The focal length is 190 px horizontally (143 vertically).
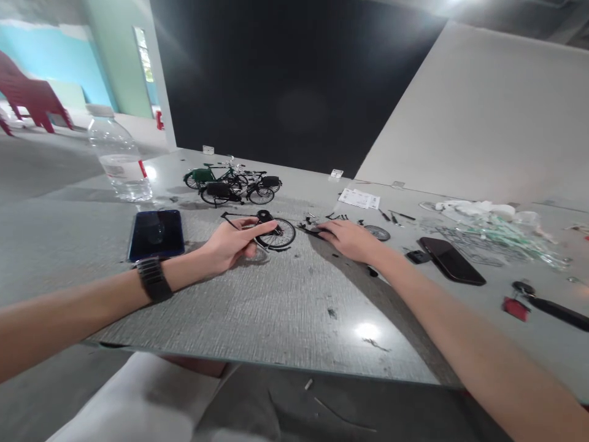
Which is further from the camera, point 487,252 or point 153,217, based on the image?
point 487,252

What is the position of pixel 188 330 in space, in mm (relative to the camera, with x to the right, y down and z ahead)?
(-123, 168, 218)

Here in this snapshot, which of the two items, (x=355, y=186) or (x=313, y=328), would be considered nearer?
(x=313, y=328)

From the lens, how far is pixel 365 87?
24.45 inches

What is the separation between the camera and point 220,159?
0.801 metres

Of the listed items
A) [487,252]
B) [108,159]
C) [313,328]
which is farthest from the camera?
[487,252]

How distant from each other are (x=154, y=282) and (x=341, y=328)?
0.245m

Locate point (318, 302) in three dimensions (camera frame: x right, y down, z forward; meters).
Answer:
(0.034, 0.156, 0.284)

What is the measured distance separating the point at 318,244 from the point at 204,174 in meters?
0.350

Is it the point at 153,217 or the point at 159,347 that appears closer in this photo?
the point at 159,347

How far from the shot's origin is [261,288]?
0.930 ft

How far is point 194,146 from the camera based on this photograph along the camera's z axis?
775mm

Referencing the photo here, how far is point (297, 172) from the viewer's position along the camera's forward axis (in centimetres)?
80.2

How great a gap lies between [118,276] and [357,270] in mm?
346

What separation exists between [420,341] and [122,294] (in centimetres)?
37.3

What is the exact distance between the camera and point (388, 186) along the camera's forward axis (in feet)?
2.849

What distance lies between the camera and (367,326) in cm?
27.0

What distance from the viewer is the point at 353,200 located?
0.636 m

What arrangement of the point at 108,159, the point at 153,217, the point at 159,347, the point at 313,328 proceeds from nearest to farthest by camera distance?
the point at 159,347 → the point at 313,328 → the point at 108,159 → the point at 153,217

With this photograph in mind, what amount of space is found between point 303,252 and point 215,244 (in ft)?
0.573

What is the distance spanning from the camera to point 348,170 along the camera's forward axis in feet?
2.731

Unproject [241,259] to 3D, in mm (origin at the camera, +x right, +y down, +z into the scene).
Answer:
(-91, 86, 323)

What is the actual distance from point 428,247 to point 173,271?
0.521m
